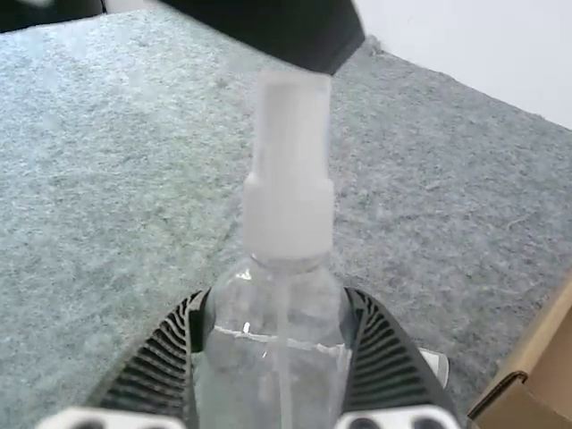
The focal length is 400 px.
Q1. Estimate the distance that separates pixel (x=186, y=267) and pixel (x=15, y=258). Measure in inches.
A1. A straight line from pixel (x=186, y=267) to pixel (x=15, y=258) would be 4.3 inches long.

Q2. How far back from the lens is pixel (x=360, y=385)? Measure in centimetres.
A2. The z-distance from the camera to pixel (x=360, y=385) is 8.6 centimetres.

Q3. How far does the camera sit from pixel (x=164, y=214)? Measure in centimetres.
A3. The range from the camera to pixel (x=164, y=214) is 29.4 centimetres.

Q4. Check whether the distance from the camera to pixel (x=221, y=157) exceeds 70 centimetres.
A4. no

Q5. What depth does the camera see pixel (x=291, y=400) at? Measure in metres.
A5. From where the picture was taken, pixel (x=291, y=400) is about 0.118 metres away.

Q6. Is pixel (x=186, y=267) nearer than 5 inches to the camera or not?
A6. no

